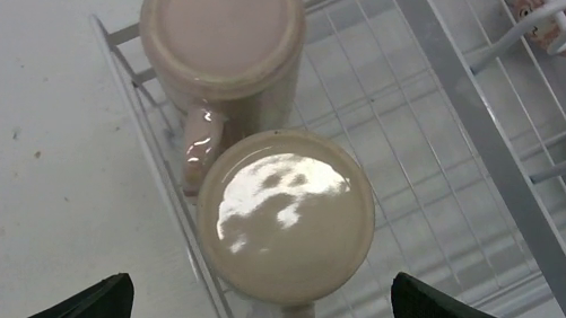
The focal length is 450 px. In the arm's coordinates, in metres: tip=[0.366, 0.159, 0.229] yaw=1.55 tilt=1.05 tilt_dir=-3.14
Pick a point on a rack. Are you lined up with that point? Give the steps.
Rack: at (454, 142)
Where the gripper would land if lowered straight down: (264, 282)
Error right in the picture ≈ 0.153 m
Error up in the picture ≈ 0.125 m
Picture right, in the arm's axes = (cos(yaw), sin(yaw)) = (cos(1.55), sin(1.55)) = (0.021, 1.000)
Picture up, in the arm's axes = (-sin(yaw), cos(yaw)) = (-1.000, 0.021)
Move = error right * picture right + error up * picture up = 0.153 * (0.021, 1.000) + 0.125 * (-1.000, 0.021) = (-0.122, 0.156) m
New position = tip + move = (0.366, 0.159) + (-0.122, 0.156) = (0.244, 0.315) m
Length of the move = sqrt((-0.122)^2 + 0.156^2) = 0.198 m
Lined up (within 0.02 m)? 0.198 >= 0.02, so no
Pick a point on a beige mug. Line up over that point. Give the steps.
Beige mug: at (224, 12)
Where the gripper would land if lowered straight down: (264, 282)
Error right in the picture ≈ -0.020 m
Error up in the picture ≈ 0.132 m
Picture right, in the arm's axes = (cos(yaw), sin(yaw)) = (cos(1.55), sin(1.55)) = (0.021, 1.000)
Picture up, in the arm's axes = (-sin(yaw), cos(yaw)) = (-1.000, 0.021)
Move = error right * picture right + error up * picture up = -0.020 * (0.021, 1.000) + 0.132 * (-1.000, 0.021) = (-0.132, -0.017) m
New position = tip + move = (0.366, 0.159) + (-0.132, -0.017) = (0.234, 0.142) m
Length of the move = sqrt((-0.132)^2 + (-0.017)^2) = 0.133 m
Lined up to begin with (within 0.02 m)? 0.133 >= 0.02, so no
